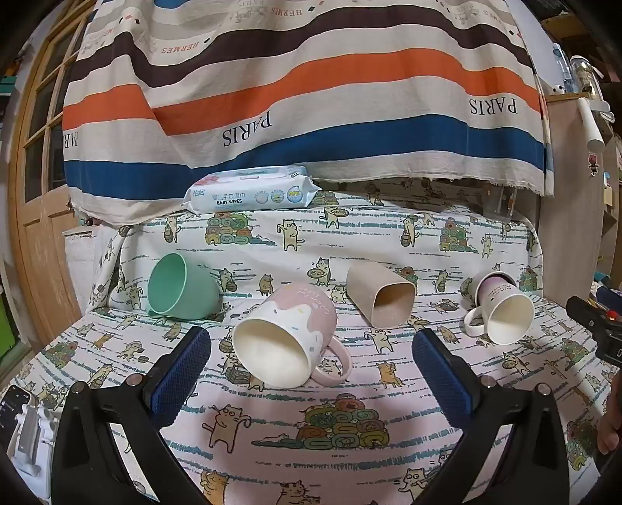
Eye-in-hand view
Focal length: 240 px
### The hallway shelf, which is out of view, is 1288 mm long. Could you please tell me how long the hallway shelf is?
The hallway shelf is 1288 mm long.

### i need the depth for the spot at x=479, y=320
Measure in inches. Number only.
12.0

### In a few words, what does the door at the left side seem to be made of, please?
Wood and glass

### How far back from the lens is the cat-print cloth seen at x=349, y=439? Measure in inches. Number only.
6.0

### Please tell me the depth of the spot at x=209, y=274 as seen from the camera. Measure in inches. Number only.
14.3

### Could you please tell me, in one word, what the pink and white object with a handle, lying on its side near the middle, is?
Mug

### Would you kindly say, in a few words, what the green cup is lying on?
The cat-print cloth

